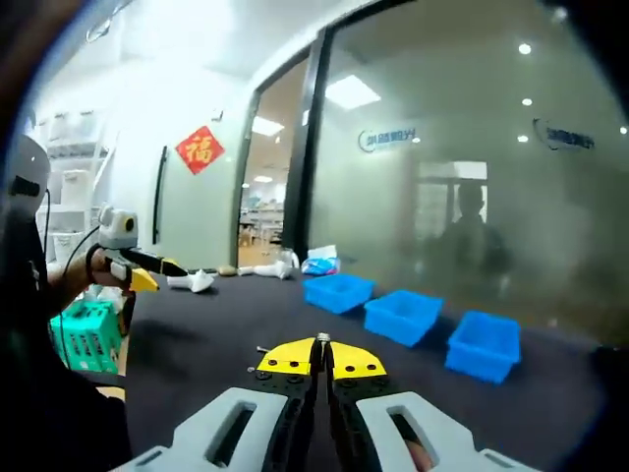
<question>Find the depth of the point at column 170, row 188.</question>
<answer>It's 1.305 meters away.</answer>
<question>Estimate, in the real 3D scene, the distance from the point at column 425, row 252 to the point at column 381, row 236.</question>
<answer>It's about 0.166 meters.</answer>
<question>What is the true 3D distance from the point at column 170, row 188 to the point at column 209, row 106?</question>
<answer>Just about 0.801 meters.</answer>
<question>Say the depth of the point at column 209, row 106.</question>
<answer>Maybe 1.347 meters.</answer>
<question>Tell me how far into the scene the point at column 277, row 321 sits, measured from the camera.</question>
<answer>0.384 meters from the camera.</answer>
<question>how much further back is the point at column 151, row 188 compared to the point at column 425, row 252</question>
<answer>My estimate is 0.615 meters.</answer>
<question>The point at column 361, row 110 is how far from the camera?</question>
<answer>The camera is 0.733 meters from the point at column 361, row 110.</answer>
